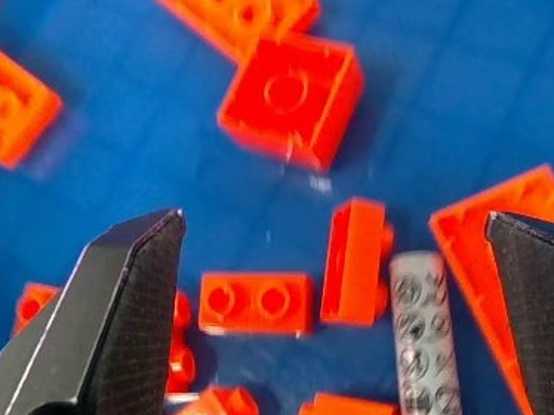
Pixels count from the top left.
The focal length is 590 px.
Of the two, the point at (320, 366) and the point at (239, 31), the one nearest the camera is the point at (320, 366).
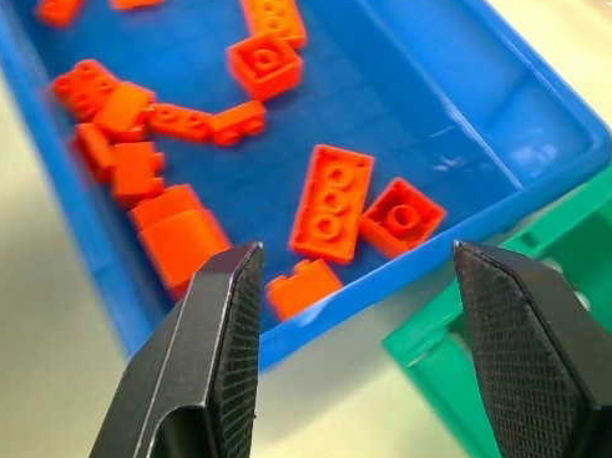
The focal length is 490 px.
Of the two, the point at (600, 44) and the point at (582, 284), the one nearest the camera is the point at (582, 284).
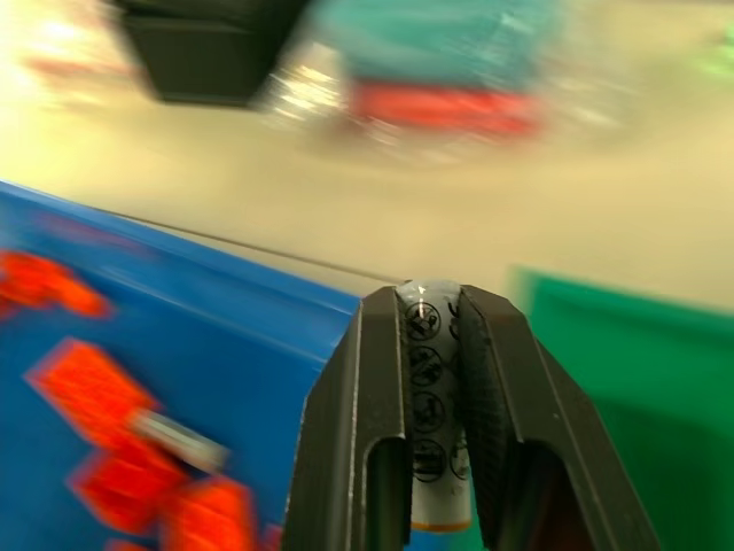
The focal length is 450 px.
Of the two, the point at (383, 271) and the point at (411, 287), the one nearest the camera is the point at (411, 287).
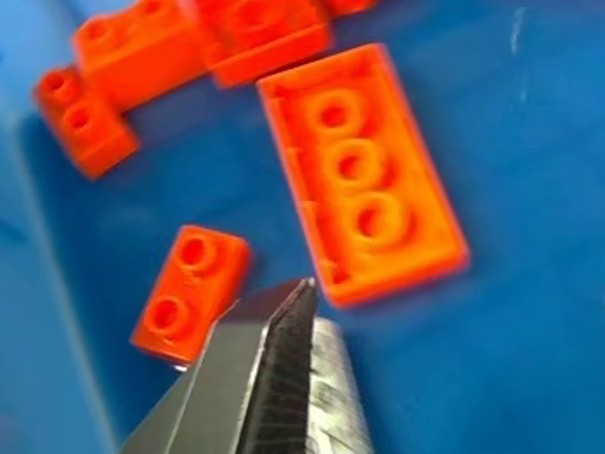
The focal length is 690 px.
Of the two, the point at (129, 148) and the point at (387, 350), the one nearest the camera is the point at (387, 350).
